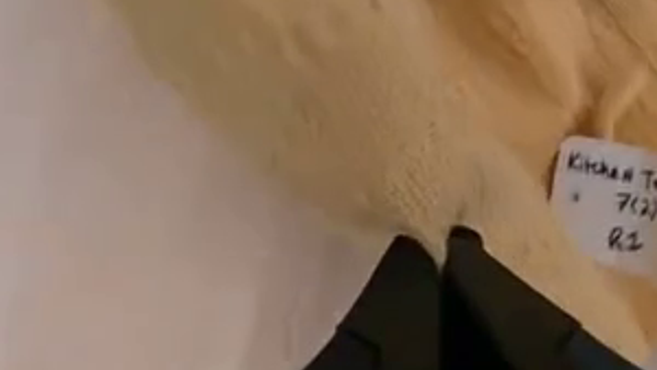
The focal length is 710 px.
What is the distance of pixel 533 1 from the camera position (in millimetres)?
201

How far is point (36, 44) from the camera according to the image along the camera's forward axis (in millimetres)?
264

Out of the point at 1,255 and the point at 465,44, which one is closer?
the point at 465,44

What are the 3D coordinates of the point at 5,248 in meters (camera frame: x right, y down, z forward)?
(-0.119, 0.023, 0.270)

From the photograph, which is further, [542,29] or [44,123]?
[44,123]

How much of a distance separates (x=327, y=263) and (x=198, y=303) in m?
0.05

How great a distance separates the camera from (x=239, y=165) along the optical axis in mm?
253

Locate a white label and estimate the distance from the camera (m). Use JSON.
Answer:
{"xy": [623, 204], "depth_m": 0.216}

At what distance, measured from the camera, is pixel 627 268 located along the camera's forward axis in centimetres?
21.8

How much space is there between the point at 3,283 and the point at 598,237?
21.3 centimetres

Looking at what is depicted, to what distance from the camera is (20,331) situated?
27.0 centimetres

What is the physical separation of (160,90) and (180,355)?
0.10 m

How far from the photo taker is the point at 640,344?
222 mm

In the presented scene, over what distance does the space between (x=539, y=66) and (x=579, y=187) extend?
0.04 m

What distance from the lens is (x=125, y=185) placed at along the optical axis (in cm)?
26.1

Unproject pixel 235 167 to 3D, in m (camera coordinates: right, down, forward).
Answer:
(-0.033, -0.006, 0.254)

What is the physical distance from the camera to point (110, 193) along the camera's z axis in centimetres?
26.2

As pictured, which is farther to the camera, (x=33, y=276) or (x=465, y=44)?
(x=33, y=276)
